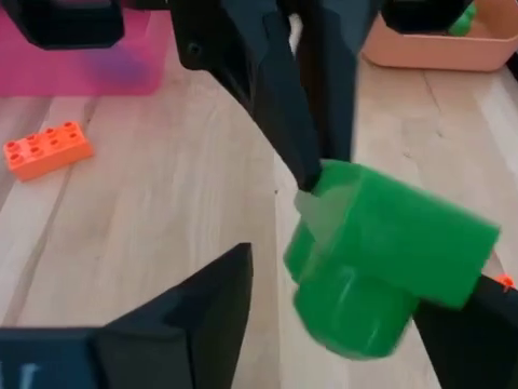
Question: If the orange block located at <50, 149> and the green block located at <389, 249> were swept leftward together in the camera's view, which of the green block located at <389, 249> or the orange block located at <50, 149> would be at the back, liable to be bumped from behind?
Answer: The green block.

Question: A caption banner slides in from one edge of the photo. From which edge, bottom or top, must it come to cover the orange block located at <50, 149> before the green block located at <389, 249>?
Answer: Top.

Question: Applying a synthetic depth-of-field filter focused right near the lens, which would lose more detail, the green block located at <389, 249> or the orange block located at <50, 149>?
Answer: The orange block.

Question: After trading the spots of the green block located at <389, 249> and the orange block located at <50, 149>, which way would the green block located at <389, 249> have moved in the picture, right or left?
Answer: Left.

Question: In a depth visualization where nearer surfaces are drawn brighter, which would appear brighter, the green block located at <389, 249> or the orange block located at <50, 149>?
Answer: The green block.

